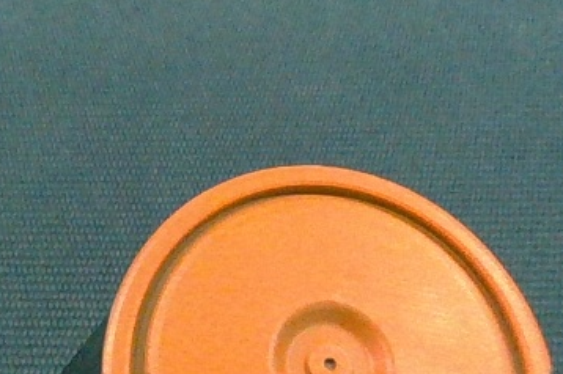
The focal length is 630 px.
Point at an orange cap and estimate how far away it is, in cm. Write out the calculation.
Pixel: (329, 362)
Edges: (104, 358), (549, 358)
Span in pixels = 549 - 104 = 445 px
Real span ~ 4.8 cm
Distance from the camera = focal length * real span / span in pixels = 630 * 4.8 / 445 = 6.8 cm
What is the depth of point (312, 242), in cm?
7.3
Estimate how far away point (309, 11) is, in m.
0.25
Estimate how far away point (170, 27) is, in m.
0.24
